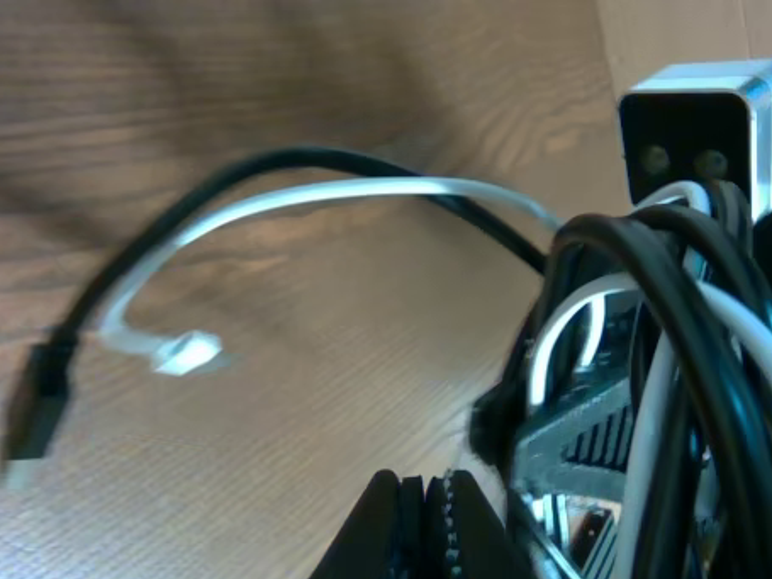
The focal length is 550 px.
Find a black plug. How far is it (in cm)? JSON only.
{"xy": [34, 406], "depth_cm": 21.3}
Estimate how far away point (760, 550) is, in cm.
7.5
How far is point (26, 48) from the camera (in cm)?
22.0
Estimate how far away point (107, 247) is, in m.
0.24
